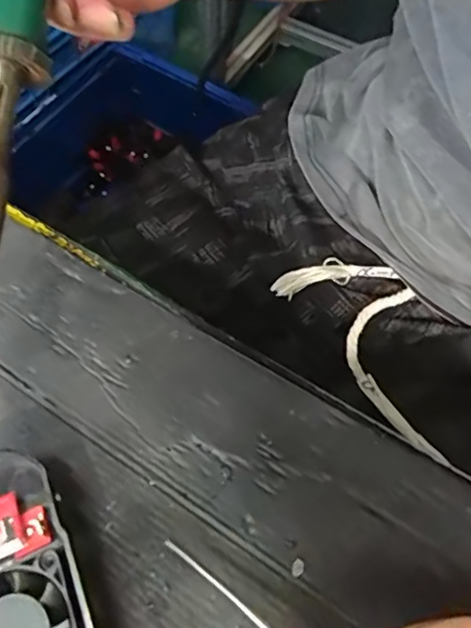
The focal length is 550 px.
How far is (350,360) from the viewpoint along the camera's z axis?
1.188 ft

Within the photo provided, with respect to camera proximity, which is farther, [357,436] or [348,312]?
[348,312]

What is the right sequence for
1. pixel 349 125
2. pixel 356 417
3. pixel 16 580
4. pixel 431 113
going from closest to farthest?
pixel 16 580, pixel 356 417, pixel 431 113, pixel 349 125

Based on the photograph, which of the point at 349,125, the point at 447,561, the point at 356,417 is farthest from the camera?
the point at 349,125

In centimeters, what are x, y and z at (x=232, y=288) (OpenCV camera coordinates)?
(-0.3, -2.2, 44.2)

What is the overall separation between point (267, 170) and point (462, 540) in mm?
293

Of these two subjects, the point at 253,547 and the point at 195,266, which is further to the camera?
the point at 195,266

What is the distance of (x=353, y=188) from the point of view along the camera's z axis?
1.303ft

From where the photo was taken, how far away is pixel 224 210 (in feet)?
1.36

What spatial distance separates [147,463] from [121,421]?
21mm

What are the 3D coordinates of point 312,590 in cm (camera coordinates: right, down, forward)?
(2.7, 10.1, 22.5)

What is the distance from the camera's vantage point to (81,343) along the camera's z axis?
260mm

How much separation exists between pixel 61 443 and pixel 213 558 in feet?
0.26

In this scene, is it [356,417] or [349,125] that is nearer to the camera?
[356,417]

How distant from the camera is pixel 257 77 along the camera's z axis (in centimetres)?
125.9

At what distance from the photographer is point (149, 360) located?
0.845ft

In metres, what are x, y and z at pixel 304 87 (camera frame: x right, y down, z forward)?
(0.062, -0.205, 0.481)

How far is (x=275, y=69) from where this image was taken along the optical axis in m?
1.28

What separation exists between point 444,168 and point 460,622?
257 mm

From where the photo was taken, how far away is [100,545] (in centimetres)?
22.8

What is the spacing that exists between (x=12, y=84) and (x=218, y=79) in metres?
1.05

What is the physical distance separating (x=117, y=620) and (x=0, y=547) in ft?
0.18

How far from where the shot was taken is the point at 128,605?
0.22 meters
